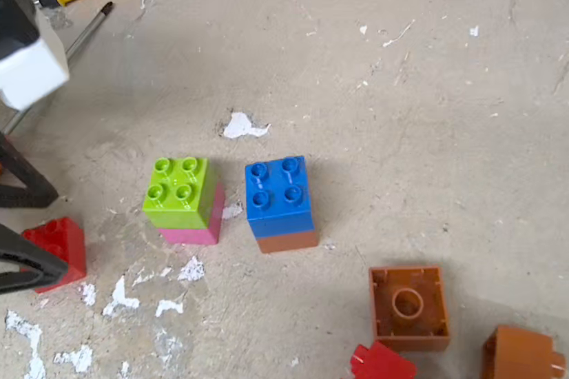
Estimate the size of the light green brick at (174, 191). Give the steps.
Physical span ~ 3.5 cm
Edge pixels: (148, 188), (214, 197)
Span in the image = sqrt((214 - 148)**2 + (197 - 188)**2) = 67 px
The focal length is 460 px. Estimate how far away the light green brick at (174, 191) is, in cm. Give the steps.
Distance = focal length * physical span / span in the image = 460 * 3.5 / 67 = 24.0 cm
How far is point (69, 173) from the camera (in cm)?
32.4
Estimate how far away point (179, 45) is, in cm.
36.6
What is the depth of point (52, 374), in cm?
25.3
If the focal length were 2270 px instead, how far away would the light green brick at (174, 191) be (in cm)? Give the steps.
Distance = focal length * physical span / span in the image = 2270 * 3.5 / 67 = 118.6 cm
